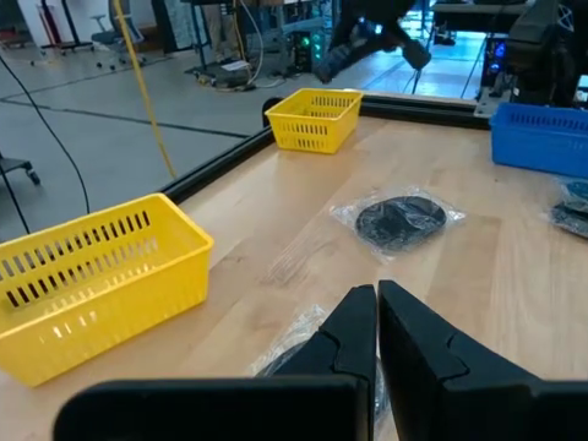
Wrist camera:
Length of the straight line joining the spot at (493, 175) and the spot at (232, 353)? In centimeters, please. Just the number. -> 38.5
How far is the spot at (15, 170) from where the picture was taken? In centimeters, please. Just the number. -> 281.8
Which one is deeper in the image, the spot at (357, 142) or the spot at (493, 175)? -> spot at (357, 142)
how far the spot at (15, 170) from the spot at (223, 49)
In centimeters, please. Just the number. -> 231.5
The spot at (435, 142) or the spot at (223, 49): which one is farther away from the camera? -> spot at (223, 49)
